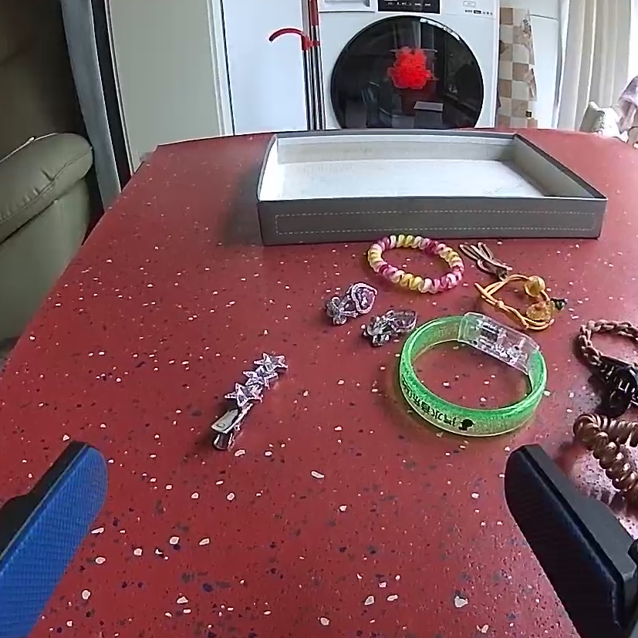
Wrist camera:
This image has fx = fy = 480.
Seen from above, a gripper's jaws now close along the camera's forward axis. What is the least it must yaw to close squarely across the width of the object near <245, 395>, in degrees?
around 64 deg
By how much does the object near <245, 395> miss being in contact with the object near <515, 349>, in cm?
around 5.9 cm
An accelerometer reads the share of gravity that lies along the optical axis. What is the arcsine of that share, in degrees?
around 36 deg
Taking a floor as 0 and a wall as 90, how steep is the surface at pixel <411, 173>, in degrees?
around 1 deg
